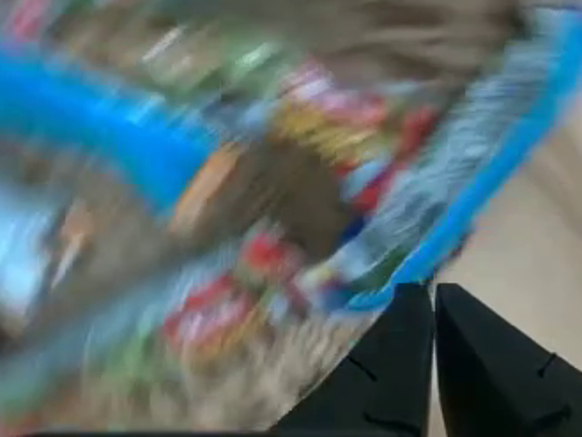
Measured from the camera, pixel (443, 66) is 184 mm away.
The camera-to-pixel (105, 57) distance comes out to 184 mm.
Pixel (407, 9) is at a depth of 181 mm.
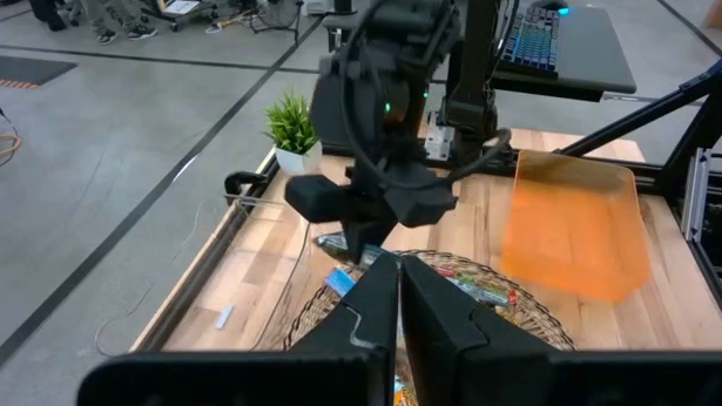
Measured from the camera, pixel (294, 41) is 3560 mm away.
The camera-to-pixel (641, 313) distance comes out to 509 mm.
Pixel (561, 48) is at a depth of 989 mm.
